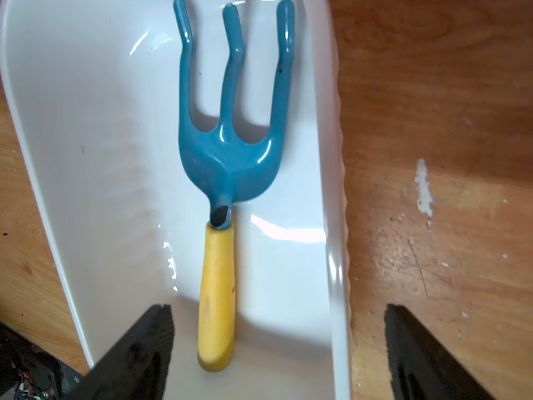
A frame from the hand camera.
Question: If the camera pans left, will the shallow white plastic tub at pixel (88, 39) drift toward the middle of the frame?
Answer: Yes.

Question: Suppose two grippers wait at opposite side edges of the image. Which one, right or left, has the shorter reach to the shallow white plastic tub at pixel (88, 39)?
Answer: Left.

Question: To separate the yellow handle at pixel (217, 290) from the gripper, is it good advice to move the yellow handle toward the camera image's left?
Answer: Yes.

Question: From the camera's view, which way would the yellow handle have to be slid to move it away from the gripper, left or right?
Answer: Left.

